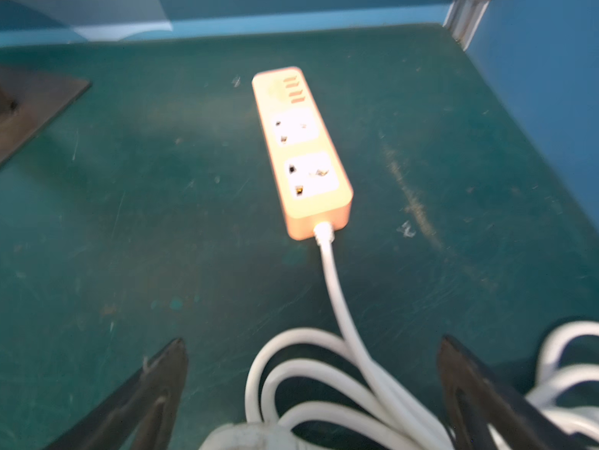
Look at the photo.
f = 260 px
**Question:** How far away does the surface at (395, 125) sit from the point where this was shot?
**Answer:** 259 mm

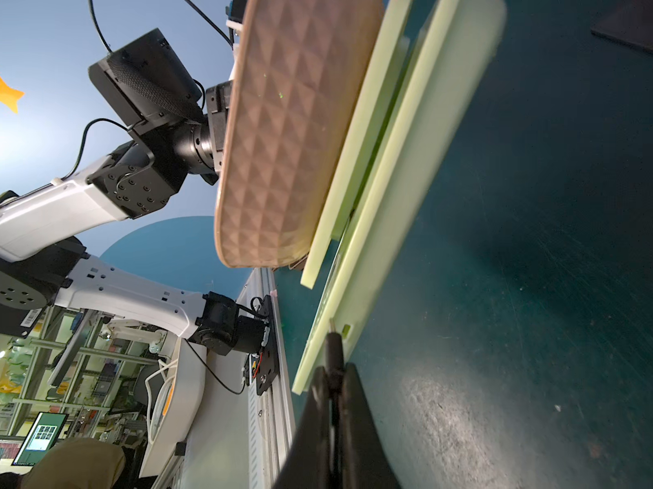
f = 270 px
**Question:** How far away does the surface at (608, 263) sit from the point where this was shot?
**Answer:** 178 mm

